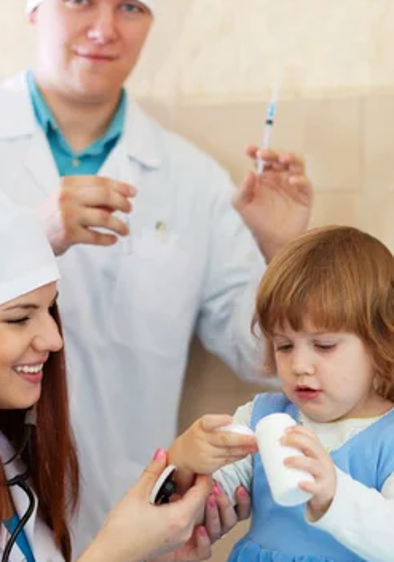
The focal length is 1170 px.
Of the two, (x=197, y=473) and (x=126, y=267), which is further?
(x=126, y=267)

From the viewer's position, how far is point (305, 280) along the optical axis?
5.31 feet

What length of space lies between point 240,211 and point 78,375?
0.47m

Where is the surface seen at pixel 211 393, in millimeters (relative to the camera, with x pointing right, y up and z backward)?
(31, -242, -2508)

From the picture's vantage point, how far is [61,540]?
5.95 feet

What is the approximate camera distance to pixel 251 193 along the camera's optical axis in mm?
2354

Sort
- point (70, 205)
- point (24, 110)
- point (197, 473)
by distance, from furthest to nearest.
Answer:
point (24, 110), point (70, 205), point (197, 473)

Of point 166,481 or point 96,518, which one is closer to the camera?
point 166,481

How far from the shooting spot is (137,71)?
257 cm

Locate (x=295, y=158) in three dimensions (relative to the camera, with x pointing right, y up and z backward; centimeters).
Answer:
(19, 23, -226)

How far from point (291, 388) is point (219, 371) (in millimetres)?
899

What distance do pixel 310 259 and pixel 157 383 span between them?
0.82 m

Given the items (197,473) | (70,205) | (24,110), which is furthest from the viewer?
(24,110)

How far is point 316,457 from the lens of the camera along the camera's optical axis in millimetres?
1384

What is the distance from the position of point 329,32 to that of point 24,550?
130 cm

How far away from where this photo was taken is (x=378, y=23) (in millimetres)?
2454

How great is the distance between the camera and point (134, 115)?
243cm

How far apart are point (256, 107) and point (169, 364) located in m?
0.58

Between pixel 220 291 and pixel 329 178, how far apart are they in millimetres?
333

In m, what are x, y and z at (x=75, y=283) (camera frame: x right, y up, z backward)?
(-0.25, 0.00, -2.35)

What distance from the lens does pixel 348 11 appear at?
8.10 ft

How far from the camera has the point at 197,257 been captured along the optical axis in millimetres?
2397

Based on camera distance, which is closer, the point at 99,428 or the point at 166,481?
the point at 166,481
